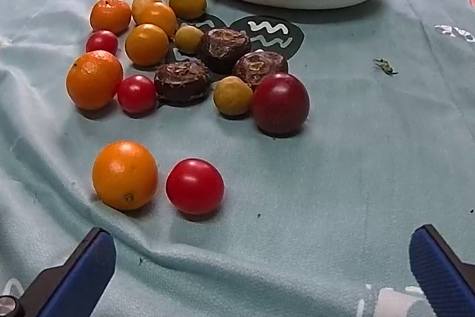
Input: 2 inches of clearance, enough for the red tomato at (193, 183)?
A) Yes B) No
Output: A)
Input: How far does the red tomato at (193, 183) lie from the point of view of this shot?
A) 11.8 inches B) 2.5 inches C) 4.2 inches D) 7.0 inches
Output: D)
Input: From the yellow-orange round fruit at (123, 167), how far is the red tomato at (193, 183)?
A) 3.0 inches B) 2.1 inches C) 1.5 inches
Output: C)
